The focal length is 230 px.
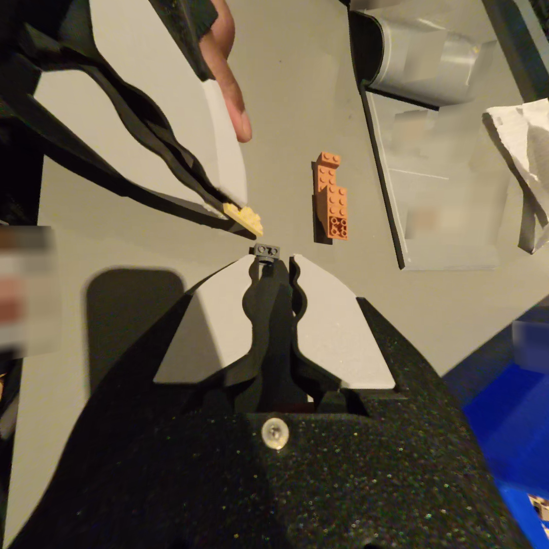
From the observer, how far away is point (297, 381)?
78mm

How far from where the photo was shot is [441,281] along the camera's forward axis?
8.07 inches

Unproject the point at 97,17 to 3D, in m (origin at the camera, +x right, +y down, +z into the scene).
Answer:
(-0.061, -0.089, 0.080)

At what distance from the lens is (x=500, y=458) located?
0.409 feet

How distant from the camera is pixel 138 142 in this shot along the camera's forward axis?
10.4 cm

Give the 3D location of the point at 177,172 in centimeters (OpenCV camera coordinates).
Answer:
(-4.7, -4.9, 11.1)

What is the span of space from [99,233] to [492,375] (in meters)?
0.313

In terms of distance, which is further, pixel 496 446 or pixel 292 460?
pixel 496 446

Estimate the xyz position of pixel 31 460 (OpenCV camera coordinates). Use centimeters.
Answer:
(-10.5, 8.0, 10.0)

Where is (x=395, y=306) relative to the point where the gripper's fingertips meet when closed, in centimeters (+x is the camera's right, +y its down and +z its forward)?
(9.5, 3.5, 3.8)

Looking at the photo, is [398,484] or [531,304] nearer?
[398,484]

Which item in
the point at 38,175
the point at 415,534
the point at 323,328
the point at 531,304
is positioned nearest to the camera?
the point at 415,534

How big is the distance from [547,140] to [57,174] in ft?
1.582

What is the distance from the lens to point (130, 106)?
4.31 inches

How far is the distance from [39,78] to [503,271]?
0.367 metres

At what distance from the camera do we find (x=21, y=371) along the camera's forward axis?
0.107 metres

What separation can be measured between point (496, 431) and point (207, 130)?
23.6cm

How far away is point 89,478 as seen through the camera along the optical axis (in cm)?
4.6

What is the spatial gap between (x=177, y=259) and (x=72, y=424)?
0.303 ft

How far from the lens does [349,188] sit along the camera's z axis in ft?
0.647

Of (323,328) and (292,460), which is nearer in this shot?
(292,460)

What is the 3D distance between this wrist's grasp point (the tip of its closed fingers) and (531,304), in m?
0.284

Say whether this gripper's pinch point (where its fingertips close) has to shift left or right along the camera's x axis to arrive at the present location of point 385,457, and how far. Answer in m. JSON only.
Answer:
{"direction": "right", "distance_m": 0.022}

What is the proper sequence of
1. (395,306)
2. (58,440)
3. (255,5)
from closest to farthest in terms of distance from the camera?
(58,440) → (395,306) → (255,5)

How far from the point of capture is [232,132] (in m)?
0.107

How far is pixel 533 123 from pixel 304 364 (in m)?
0.450

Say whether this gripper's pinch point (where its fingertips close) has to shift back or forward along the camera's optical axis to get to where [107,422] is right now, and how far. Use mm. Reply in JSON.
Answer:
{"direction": "back", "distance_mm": 90}
